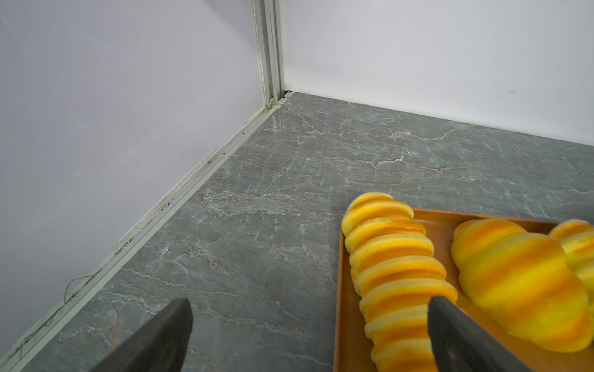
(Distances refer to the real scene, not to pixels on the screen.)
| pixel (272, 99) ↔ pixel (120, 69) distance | 28 cm. |
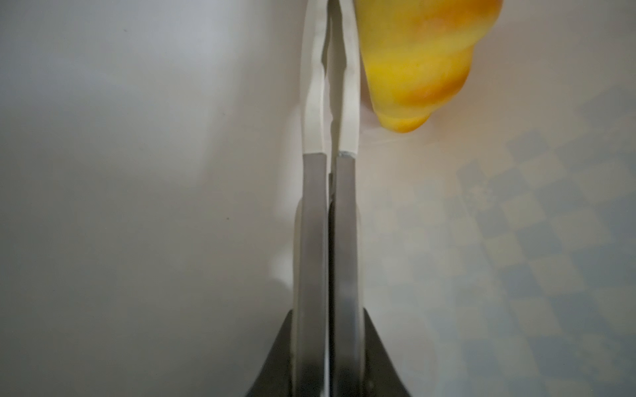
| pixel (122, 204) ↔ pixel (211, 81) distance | 6 cm. |
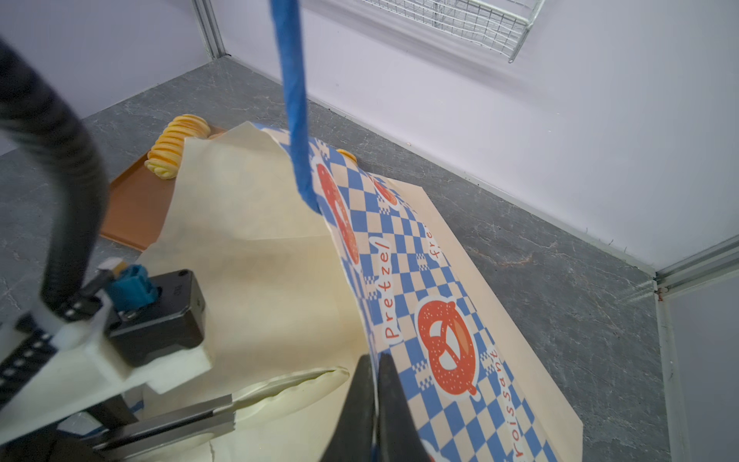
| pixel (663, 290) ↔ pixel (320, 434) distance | 72 cm. |
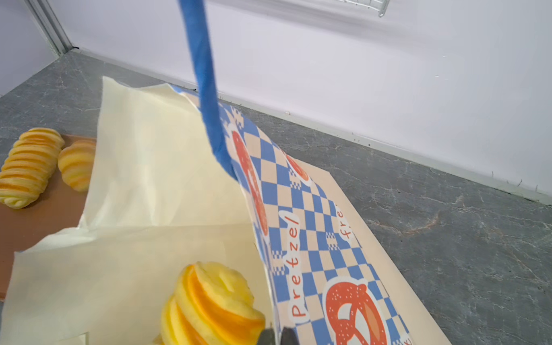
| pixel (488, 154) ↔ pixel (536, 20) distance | 21 cm. |
